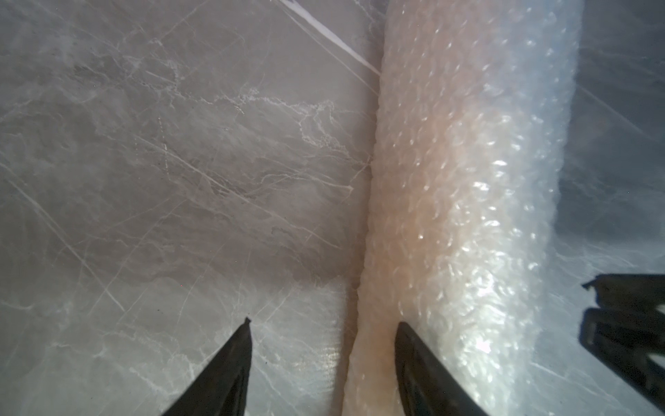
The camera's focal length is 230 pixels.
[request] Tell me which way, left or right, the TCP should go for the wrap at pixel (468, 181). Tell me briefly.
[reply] Easy: right.
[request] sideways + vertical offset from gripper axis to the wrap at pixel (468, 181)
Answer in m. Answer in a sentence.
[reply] It's 0.055 m right and 0.054 m up in the gripper's frame.
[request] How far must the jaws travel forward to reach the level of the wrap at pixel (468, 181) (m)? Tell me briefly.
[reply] Still 0.024 m.
